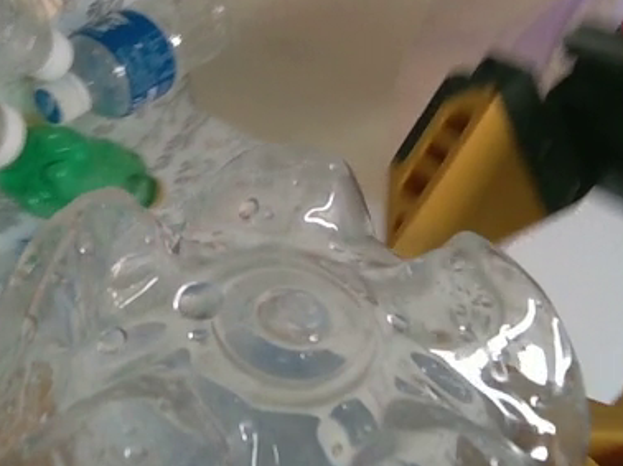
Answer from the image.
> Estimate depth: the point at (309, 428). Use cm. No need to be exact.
Approximately 6 centimetres.
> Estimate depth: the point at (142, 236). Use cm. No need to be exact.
Approximately 8 centimetres.
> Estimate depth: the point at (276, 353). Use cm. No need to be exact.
Approximately 7 centimetres.
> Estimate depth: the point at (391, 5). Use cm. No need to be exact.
Approximately 43 centimetres.
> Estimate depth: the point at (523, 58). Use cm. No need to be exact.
Approximately 40 centimetres.
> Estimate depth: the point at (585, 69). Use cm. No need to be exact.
Approximately 21 centimetres.
